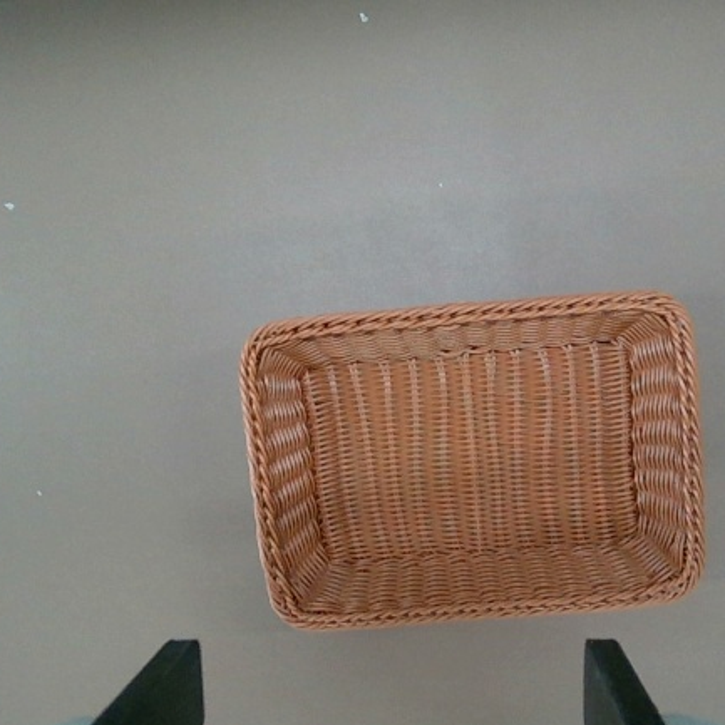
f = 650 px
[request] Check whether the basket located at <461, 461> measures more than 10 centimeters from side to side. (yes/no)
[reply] Yes.
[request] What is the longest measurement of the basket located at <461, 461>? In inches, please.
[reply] Maybe 13 inches.
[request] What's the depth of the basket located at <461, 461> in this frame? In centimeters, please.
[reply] 56 centimeters or so.
